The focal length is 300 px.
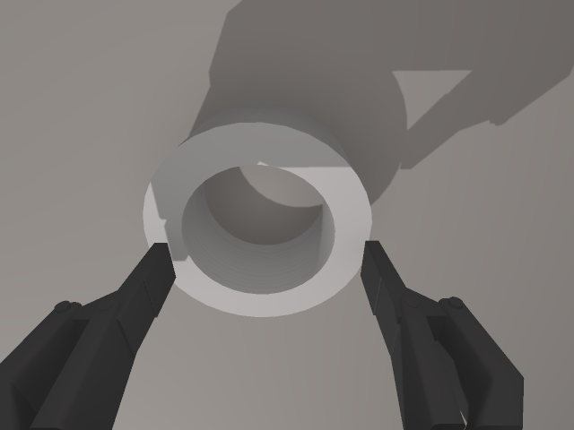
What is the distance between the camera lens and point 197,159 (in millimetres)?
128

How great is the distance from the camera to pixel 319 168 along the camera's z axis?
13.1 cm

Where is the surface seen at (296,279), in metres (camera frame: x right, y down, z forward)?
(0.005, 0.037, 0.169)

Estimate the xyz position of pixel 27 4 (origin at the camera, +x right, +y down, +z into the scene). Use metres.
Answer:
(-0.123, -0.100, 0.141)

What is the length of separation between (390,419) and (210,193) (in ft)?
1.02

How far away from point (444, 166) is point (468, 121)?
0.03 meters

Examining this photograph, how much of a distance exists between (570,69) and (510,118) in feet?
0.11

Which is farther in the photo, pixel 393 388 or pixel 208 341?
pixel 393 388

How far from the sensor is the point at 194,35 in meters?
0.15

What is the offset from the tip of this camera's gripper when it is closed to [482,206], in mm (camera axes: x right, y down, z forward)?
(137, -27, 48)

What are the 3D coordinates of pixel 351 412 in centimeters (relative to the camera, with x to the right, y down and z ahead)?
(6.7, 20.8, 31.3)

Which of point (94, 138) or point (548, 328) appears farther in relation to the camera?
point (548, 328)

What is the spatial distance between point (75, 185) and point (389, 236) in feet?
0.68

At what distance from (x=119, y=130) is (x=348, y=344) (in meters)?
0.24

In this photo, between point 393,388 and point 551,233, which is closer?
point 551,233

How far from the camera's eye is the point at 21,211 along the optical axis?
195 mm

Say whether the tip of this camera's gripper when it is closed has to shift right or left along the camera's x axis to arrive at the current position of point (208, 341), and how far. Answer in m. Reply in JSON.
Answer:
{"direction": "left", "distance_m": 0.058}

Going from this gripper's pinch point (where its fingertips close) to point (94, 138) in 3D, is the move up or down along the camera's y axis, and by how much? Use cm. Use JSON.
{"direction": "up", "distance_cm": 6.6}

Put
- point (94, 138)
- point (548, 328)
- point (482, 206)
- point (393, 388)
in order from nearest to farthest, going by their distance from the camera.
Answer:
1. point (94, 138)
2. point (482, 206)
3. point (548, 328)
4. point (393, 388)

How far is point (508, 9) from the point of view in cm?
14.3

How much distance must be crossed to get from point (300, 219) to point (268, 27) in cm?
11.0

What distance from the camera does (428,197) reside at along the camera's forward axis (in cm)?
19.1

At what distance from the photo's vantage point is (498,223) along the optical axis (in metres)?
0.20

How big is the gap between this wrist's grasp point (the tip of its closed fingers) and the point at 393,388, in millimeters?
237

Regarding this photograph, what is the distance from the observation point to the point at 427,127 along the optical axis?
6.67 inches

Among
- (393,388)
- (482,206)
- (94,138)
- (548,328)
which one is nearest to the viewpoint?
(94,138)

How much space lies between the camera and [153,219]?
14.3 centimetres
